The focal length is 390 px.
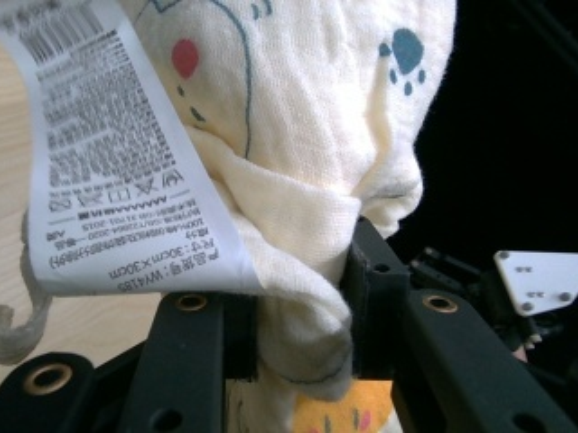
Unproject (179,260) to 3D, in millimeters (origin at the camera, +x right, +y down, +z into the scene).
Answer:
(-20, 8, 72)

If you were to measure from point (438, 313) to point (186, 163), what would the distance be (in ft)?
0.178

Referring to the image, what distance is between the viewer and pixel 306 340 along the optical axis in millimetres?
79

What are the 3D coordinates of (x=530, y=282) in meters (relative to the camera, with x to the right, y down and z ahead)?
(0.190, 0.052, 0.325)

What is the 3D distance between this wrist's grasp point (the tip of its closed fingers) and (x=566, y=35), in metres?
1.116

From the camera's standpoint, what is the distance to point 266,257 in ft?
0.250

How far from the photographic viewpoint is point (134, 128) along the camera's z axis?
7.6 cm

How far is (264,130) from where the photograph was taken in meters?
0.077

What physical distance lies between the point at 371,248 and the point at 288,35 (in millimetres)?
46

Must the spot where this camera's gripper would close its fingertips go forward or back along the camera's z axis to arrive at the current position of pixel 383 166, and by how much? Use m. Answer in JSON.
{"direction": "back", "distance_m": 0.027}

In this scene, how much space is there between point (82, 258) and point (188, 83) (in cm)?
4.0

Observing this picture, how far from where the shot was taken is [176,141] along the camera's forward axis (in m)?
0.076

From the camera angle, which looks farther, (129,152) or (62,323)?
(62,323)

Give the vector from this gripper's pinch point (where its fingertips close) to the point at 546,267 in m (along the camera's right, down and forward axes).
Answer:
(0.205, 0.034, 0.216)

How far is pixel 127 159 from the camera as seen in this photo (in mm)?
75

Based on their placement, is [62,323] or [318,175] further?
[62,323]

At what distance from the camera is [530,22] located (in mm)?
949

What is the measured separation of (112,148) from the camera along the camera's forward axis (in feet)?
0.248

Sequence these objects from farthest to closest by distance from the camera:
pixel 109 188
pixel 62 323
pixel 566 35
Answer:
pixel 566 35 > pixel 62 323 > pixel 109 188

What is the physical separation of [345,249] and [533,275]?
30.7cm

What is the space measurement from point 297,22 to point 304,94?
0.014 m

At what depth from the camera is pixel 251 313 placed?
0.080 m

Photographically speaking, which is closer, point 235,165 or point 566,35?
point 235,165

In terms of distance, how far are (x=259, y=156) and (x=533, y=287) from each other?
0.320m

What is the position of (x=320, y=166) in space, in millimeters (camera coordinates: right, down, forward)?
(6, -10, 79)

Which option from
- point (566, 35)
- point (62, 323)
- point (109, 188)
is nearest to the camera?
point (109, 188)

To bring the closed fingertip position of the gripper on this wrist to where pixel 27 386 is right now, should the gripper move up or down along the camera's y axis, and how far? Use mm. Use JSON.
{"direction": "down", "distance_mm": 17}
